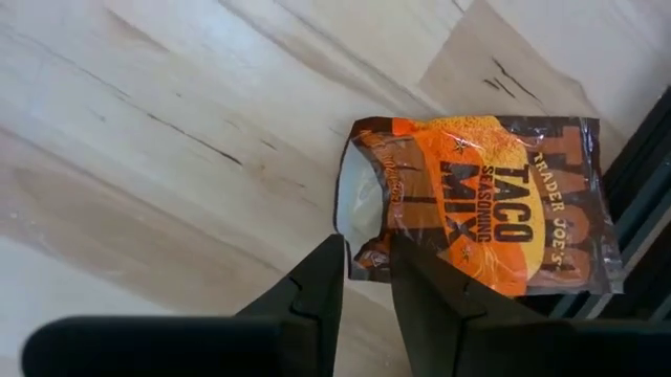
Q1. Shift the hand to face the packet located at x=476, y=183: how much over and up or down (mm)? A rough figure will do.
A1. Right: 45 millimeters, up: 10 millimeters.

Q2. How far ahead along the tool axis is the packet located at x=476, y=183 from the TCP (mm)? A rough figure will do.
A2. 32 millimeters.

